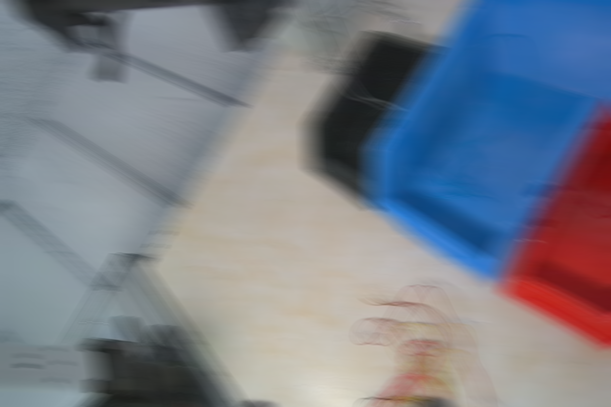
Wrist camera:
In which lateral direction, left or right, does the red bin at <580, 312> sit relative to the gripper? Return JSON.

{"value": "right"}

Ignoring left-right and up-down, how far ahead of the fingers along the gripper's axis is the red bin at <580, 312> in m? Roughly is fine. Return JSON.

{"value_m": 0.14}

